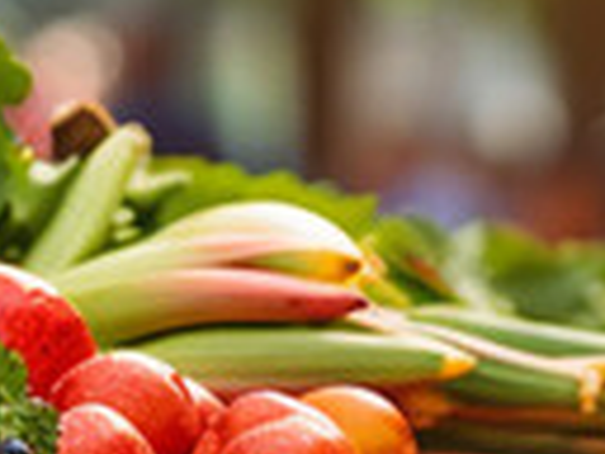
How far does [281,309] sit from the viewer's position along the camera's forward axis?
180 inches

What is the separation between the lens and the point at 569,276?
5973 mm

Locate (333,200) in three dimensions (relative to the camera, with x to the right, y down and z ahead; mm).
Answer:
(45, -38, 5244)

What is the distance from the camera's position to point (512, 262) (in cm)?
598

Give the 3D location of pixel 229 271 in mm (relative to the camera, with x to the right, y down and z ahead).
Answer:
(-93, 58, 4612)

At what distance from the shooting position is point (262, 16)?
28.4m

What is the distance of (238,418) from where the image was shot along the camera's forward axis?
13.6ft

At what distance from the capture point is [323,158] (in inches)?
659

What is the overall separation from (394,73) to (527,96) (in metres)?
2.06

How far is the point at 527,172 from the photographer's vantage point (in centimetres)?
1998

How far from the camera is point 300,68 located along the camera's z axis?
17017 millimetres

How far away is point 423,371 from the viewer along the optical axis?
4563mm

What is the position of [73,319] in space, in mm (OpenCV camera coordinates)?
(-265, 107, 4200)
